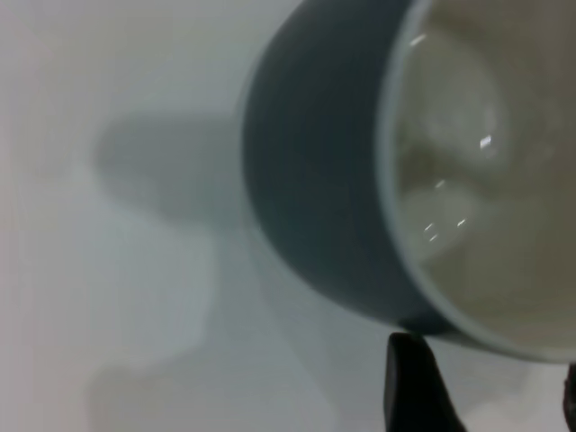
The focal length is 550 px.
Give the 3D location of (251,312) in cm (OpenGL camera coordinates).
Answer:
(-1.0, -2.8, -16.9)

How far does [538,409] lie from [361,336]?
3.06 inches

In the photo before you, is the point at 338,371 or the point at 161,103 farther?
the point at 338,371

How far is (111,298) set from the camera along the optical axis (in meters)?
0.16

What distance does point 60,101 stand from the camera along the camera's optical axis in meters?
0.15

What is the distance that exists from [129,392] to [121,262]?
0.04 meters

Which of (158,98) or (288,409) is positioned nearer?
(158,98)

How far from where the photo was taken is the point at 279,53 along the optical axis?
160mm

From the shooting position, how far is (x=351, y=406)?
18.1cm

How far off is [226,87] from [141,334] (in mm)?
76

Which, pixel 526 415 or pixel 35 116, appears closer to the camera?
pixel 35 116

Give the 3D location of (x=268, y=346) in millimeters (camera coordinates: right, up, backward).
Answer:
(-5, -39, -172)

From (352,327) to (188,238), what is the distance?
0.200 feet

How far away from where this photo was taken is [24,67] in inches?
5.66

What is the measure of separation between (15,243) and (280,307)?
0.254 feet

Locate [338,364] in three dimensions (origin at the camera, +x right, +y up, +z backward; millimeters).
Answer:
(18, -47, -179)

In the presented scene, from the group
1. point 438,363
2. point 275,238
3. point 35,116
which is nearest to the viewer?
point 35,116

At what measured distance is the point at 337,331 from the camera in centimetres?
17.7

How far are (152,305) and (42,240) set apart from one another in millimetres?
35

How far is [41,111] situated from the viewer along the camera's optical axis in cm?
14.6

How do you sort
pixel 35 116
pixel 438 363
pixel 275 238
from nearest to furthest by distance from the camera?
pixel 35 116 < pixel 275 238 < pixel 438 363

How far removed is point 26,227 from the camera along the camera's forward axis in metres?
0.15

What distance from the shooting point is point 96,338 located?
15.8 cm
